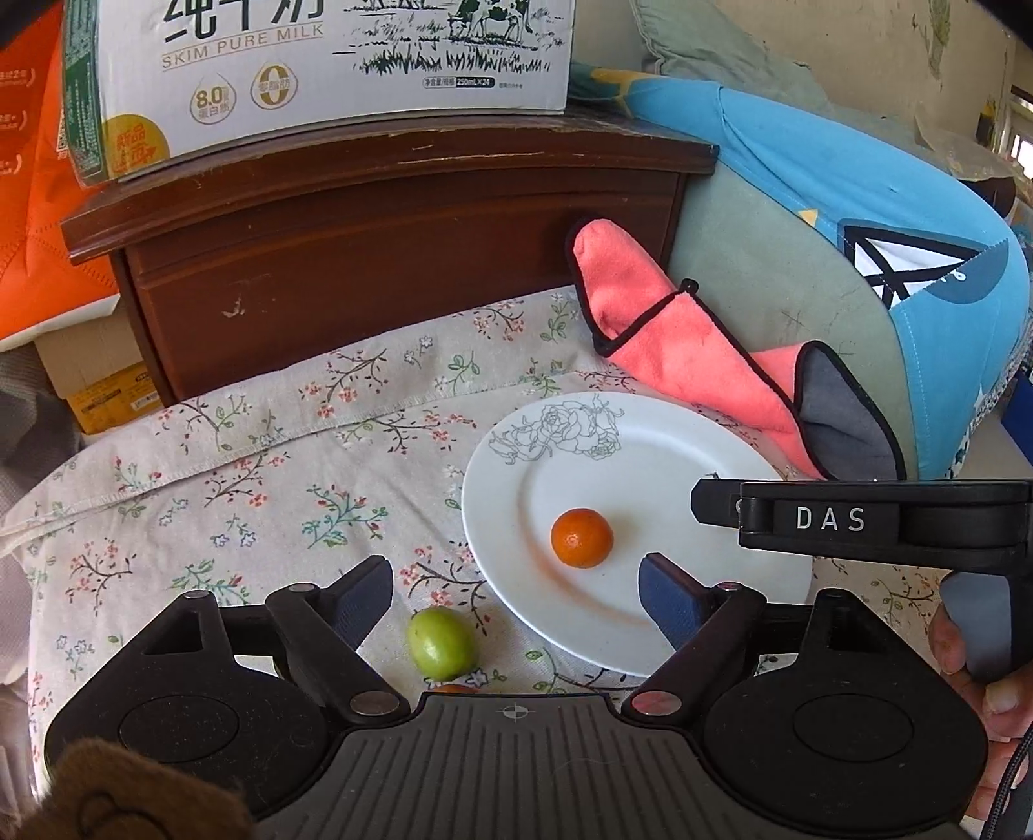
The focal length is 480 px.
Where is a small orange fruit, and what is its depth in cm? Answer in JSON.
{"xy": [581, 537], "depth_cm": 22.1}
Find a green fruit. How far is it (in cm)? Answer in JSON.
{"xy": [443, 643], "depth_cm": 17.9}
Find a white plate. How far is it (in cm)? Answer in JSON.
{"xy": [742, 452], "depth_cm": 30.0}
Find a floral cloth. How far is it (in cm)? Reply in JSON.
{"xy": [257, 466], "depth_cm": 27.2}
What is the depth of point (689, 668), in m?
0.069
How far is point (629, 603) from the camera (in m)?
0.220
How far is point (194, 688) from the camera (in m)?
0.054
